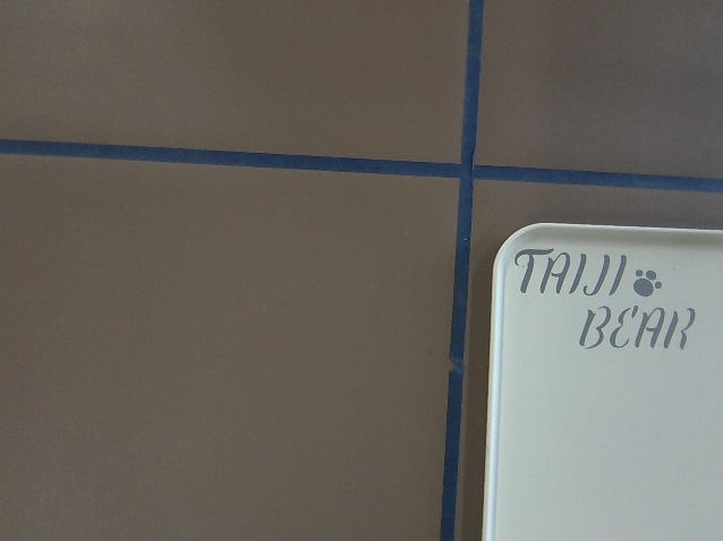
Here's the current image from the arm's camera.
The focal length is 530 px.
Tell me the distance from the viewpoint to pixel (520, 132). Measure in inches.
~14.5 in

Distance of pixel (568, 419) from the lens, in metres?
~0.366 m

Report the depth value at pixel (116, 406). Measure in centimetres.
~36.6 cm

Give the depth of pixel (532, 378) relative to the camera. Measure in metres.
~0.366 m

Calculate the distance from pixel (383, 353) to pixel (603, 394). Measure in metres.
~0.156 m

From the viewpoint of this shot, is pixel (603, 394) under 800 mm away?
yes

